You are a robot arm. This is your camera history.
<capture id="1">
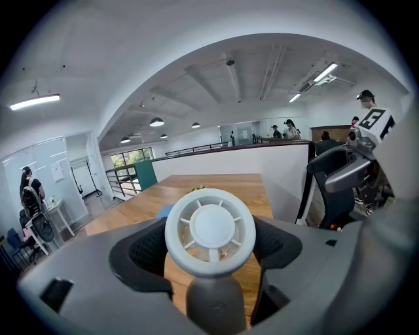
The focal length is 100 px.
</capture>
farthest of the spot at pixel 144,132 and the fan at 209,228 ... The spot at pixel 144,132.
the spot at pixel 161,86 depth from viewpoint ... 2.67 m.
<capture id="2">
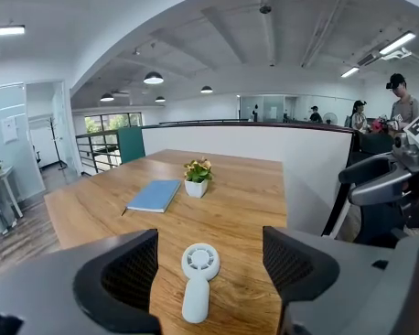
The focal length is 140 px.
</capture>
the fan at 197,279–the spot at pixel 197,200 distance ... 0.31 m.
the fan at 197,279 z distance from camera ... 0.20 m.
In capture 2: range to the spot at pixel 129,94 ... 5.04 m.
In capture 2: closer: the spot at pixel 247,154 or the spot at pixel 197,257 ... The spot at pixel 197,257.
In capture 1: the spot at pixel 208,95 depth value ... 4.16 m.
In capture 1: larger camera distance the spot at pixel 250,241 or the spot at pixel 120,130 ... The spot at pixel 120,130.
